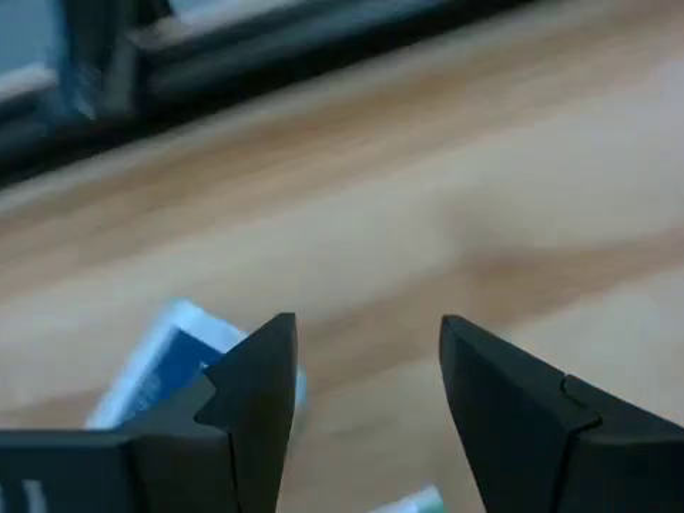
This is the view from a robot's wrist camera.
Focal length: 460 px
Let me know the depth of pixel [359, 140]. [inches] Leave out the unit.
5.9

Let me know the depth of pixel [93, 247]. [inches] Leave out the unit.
5.6

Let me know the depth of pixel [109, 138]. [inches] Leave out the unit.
5.9

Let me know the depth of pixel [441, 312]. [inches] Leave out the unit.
5.2

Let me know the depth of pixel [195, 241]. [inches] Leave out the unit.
5.6

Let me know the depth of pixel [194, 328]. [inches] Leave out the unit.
5.3

